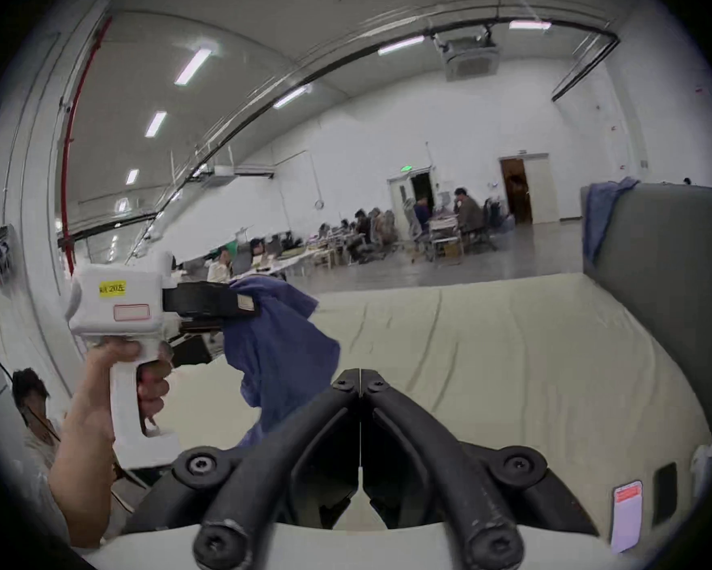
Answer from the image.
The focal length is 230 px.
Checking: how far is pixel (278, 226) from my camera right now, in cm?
942.5 cm
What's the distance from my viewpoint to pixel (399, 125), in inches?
237.4 in
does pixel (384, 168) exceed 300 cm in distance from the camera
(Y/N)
Y
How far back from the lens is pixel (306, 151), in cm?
767.8 cm
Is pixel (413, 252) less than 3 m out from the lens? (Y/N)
N
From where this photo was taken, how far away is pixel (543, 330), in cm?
66.1 cm
